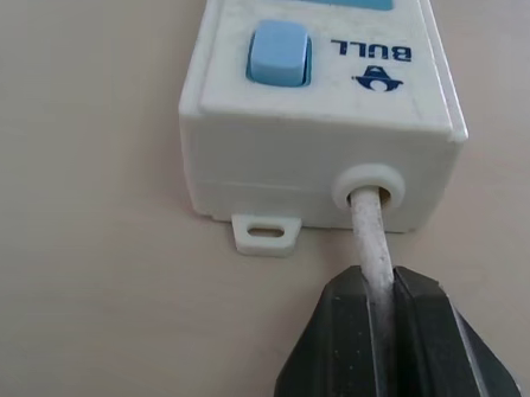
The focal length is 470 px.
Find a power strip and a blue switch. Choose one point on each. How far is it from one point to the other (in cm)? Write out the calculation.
Power strip: pixel (319, 97), depth ≈ 9.1 cm
Blue switch: pixel (279, 51), depth ≈ 9.3 cm
Offset across the image ≈ 1.3 cm
Depth offset = 9.3 - 9.1 = 0.2 cm
Distance = √(offset across the image² + depth offset²) = √(1.3² + 0.2²) = 1.3 cm
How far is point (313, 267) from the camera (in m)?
0.110
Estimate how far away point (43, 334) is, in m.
0.093
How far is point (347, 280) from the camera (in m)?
0.087
